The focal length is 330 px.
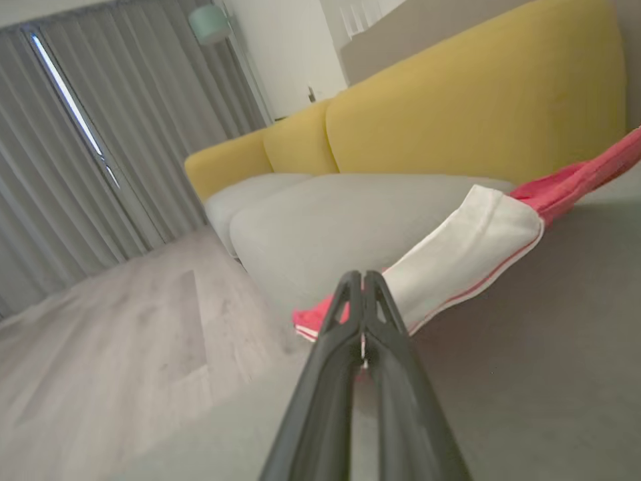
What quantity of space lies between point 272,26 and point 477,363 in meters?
2.58

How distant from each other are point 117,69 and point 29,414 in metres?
2.80

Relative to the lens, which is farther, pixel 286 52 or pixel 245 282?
pixel 286 52

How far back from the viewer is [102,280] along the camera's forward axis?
2.83 metres

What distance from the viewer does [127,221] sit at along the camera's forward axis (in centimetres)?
320.3

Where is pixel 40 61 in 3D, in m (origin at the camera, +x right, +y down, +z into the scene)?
(-2.224, -1.423, 2.791)

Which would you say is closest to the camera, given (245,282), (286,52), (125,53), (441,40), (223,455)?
(223,455)

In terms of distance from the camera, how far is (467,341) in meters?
0.26

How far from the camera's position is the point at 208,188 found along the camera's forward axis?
2.60 metres

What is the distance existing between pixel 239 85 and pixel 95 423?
3.11 metres

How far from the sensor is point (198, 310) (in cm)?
154.1

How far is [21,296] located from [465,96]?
376.5 cm

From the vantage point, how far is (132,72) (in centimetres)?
302.2

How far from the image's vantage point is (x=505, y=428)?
18.3 centimetres

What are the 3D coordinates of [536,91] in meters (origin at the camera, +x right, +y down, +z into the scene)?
(0.433, -0.303, 0.610)

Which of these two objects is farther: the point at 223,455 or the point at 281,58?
the point at 281,58

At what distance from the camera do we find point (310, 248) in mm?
691
